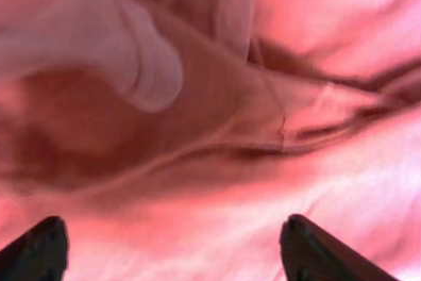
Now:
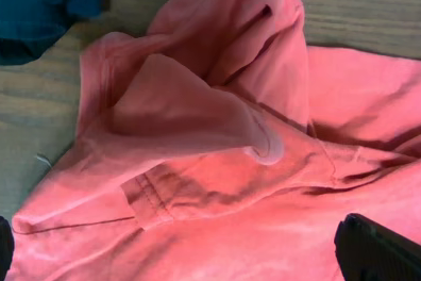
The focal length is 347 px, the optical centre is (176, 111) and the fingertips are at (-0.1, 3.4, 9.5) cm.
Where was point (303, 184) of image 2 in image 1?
[229, 144]
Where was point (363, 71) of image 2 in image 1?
out of view
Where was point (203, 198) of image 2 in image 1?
[50, 163]
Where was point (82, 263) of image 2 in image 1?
out of view
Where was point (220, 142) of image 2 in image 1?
[49, 57]
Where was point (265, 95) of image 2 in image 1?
out of view
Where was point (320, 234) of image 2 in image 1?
[258, 216]
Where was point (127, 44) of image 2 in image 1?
out of view
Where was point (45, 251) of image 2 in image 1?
out of view
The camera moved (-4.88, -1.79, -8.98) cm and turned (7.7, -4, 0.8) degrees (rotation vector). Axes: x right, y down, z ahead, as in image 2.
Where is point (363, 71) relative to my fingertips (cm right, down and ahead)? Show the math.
Same point in image 1: out of view, so can't triangulate
Depth by eye ~ 26.2 cm
Right of the camera ~ 14.3 cm
Down from the camera ~ -3.0 cm
Offset = (right, down, depth) - fingertips = (14.3, -3.0, 26.2) - (-0.1, 3.4, 9.5) = (14.4, -6.4, 16.7) cm
Between the fingers? no
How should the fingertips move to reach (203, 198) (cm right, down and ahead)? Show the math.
Same point in image 1: (50, 163)
Lens distortion: small
Corrected for the turn = (50, 163) rotated by (-7.7, 4, -0.8) degrees = (75, 212)
Disparity in x = 75 - 203 = -128 px
Pixels from centre = 75 - 176 = -101 px
Depth = (focal length * move right - pixels from centre * move ahead) / disparity = (347 * (-4.88) - (-101) * (-8.98)) / (-128) = (-1693.36 - 906.98) / (-128) = -2600.34 / (-128) = 20.3 cm
Right of the camera = (x - centre x) * depth / focal length = (203 - 176) * 20.3 / 347 = 1.6 cm
Down from the camera = (y - centre y) * depth / focal length = (198 - 111) * 20.3 / 347 = 5.1 cm
Offset = (right, down, depth) - fingertips = (1.6, 5.1, 20.3) - (-0.1, 3.4, 9.5) = (1.7, 1.7, 10.8) cm
Between the fingers? no
